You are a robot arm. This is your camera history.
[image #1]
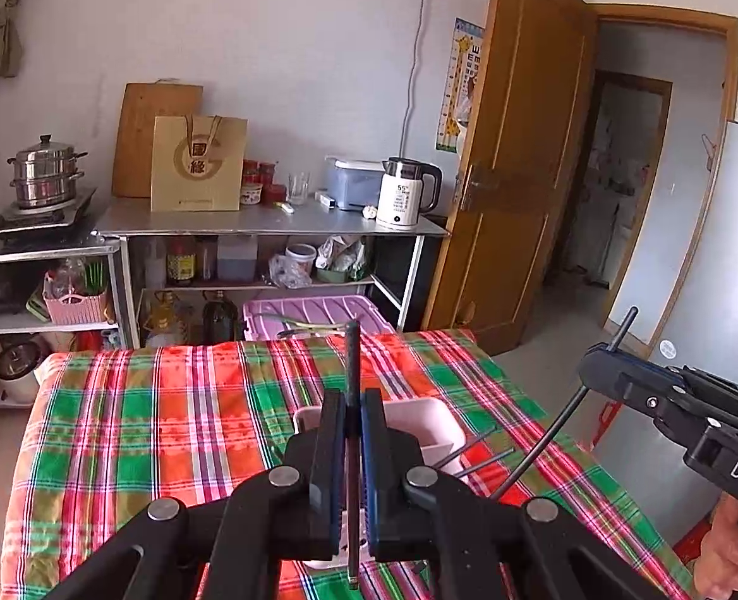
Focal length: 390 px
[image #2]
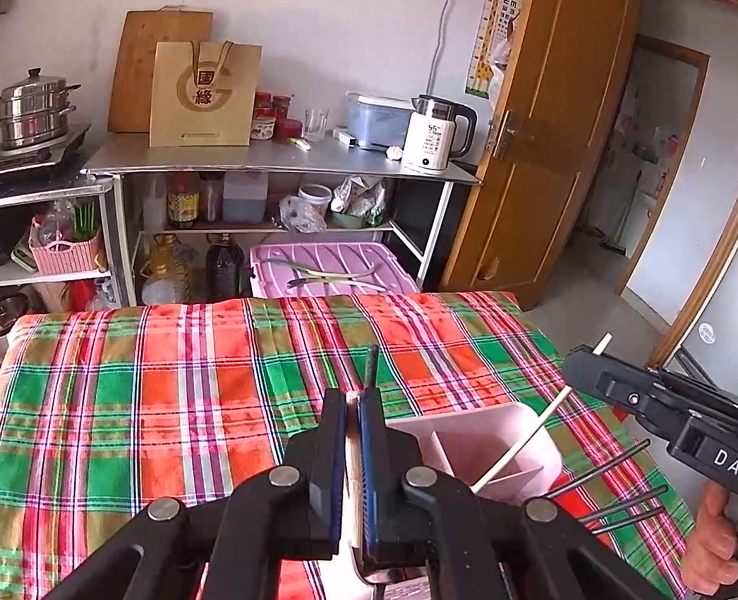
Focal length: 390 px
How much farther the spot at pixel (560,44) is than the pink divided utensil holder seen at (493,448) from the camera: 0.77 m.
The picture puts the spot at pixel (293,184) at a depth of 1.45 m.
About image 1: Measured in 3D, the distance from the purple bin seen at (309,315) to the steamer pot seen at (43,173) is 1.11 m.
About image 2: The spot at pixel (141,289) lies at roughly 1.19 m from the camera.
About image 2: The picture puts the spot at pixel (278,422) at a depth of 0.37 m.
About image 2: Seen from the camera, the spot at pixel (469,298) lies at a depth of 0.64 m.
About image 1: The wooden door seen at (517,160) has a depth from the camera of 1.46 m.
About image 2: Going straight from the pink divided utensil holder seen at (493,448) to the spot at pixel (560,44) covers 1.42 m.
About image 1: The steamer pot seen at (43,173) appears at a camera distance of 0.84 m.
